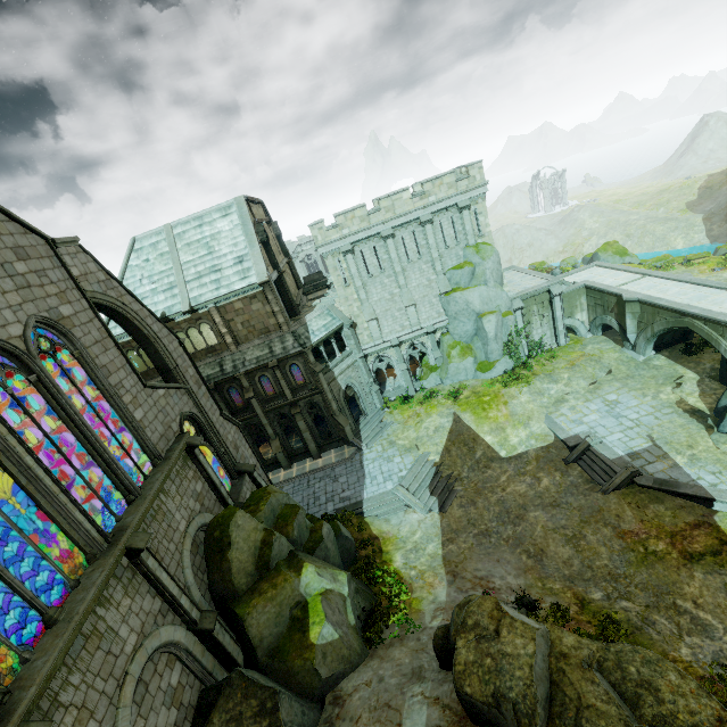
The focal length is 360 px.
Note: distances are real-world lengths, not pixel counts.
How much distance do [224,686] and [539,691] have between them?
9.27 meters

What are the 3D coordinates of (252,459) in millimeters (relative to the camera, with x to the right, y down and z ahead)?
(-7392, 6317, 24070)

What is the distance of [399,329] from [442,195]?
429 inches

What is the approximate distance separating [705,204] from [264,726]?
92009mm

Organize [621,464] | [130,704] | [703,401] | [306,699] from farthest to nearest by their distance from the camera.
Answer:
[703,401] → [621,464] → [306,699] → [130,704]

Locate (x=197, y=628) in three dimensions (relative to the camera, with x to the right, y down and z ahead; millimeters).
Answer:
(-6006, 9569, 13124)

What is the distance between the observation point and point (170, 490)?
14.9 m

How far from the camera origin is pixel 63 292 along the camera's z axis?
1339 centimetres

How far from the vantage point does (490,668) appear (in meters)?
9.34

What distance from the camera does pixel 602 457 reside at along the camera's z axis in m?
21.3

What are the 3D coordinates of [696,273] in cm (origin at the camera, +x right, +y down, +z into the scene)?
(3349, -905, 3668)

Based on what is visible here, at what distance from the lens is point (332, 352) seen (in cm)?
3384

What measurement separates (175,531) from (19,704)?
267 inches

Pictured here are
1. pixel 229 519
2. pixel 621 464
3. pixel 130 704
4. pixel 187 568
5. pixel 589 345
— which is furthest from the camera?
pixel 589 345

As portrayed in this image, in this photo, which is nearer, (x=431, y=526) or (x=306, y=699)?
(x=306, y=699)

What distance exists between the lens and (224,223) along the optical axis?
27.4 metres

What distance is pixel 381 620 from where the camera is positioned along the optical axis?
16035 millimetres

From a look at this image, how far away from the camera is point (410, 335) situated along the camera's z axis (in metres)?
31.3

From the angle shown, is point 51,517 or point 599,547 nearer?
point 51,517

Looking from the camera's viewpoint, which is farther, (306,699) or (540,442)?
(540,442)

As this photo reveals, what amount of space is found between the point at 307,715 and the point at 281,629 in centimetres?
273

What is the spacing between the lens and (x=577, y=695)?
341 inches

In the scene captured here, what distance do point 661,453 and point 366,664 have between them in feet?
61.8
